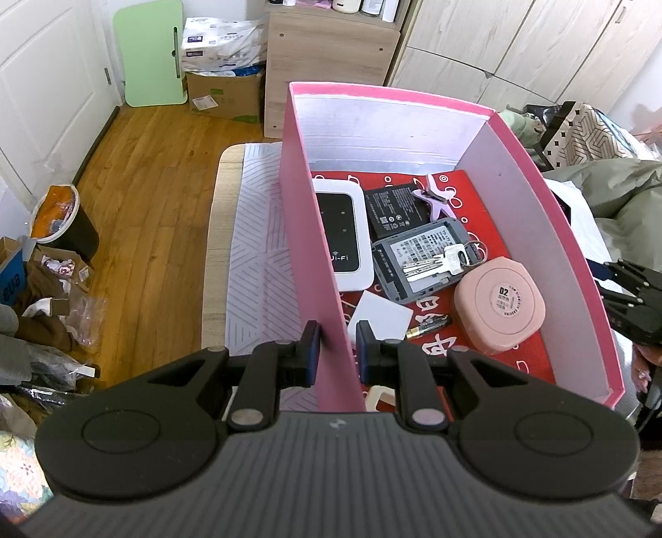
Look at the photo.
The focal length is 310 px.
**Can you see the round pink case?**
yes

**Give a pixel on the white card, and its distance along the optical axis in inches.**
(385, 317), 8.6 inches

